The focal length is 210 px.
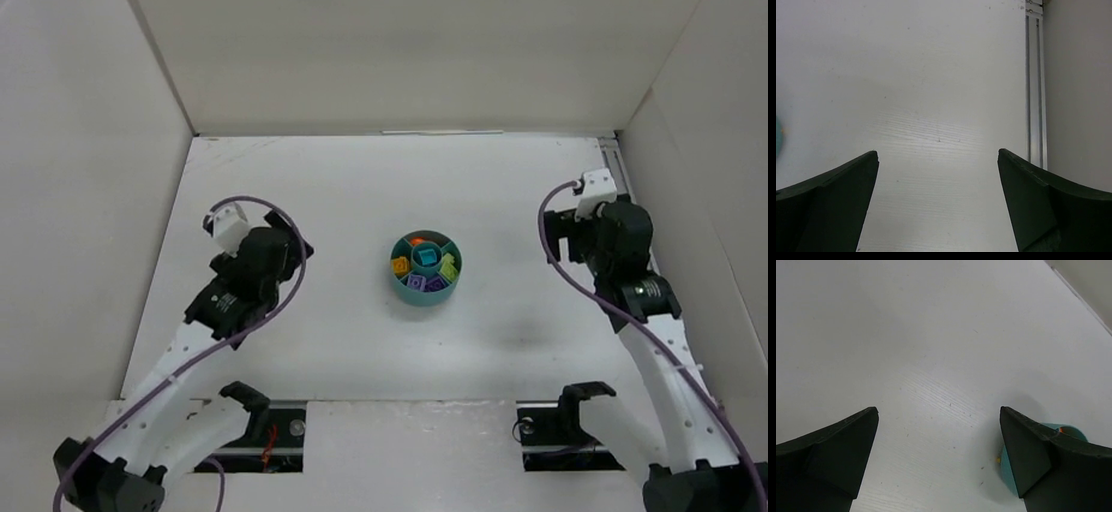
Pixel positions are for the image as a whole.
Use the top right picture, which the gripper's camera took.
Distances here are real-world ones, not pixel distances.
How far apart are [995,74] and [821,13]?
352mm

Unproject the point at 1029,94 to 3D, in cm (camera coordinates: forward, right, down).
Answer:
(45.4, 18.5, -7.2)

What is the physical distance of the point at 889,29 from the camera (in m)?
0.40

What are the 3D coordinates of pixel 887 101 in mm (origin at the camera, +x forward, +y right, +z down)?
(369, -102, -46)

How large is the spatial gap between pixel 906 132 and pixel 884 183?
9.3 centimetres

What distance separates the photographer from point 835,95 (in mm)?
349

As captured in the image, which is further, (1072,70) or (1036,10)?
(1036,10)

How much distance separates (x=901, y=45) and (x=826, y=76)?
5.76 inches

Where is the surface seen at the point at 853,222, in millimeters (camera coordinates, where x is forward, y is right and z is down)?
(108, -48, 50)

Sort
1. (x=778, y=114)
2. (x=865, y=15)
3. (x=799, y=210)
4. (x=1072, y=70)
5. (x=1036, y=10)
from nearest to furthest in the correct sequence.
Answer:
(x=799, y=210) → (x=778, y=114) → (x=865, y=15) → (x=1072, y=70) → (x=1036, y=10)

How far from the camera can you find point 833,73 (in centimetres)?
35.7

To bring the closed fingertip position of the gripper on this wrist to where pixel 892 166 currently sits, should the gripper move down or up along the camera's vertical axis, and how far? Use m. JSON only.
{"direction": "down", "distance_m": 0.046}

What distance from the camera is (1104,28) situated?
37.5cm

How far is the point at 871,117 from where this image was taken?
0.36m

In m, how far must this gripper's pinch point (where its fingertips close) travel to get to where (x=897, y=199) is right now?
0.22

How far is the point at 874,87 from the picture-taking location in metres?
0.37

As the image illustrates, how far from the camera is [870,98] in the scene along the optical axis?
0.36 metres

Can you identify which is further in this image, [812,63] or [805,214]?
[812,63]

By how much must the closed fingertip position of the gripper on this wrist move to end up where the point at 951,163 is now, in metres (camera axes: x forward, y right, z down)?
(0.223, 0.017, 0.045)

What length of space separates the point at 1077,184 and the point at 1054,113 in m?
0.42

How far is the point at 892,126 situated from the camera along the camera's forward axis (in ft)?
1.19

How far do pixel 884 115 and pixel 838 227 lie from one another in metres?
0.28

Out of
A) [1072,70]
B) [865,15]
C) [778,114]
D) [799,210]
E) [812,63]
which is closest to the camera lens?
[799,210]

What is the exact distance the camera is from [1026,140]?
422 millimetres

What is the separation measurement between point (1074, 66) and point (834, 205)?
49.1 centimetres

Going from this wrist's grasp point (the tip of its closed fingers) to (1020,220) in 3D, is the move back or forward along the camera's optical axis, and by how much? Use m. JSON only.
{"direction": "back", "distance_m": 0.044}

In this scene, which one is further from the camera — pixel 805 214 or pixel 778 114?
pixel 778 114
